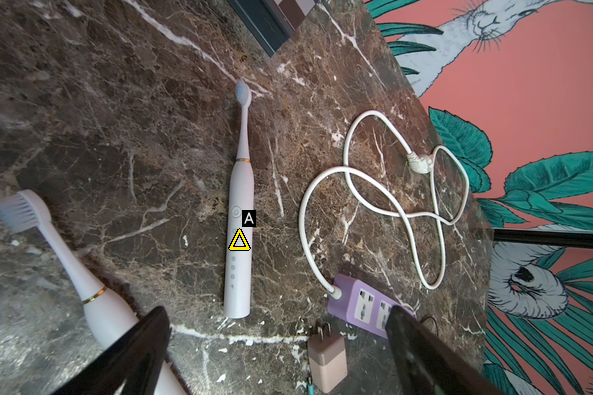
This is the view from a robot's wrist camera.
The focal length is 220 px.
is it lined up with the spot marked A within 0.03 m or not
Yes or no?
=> No.
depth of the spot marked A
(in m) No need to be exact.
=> About 0.20 m.
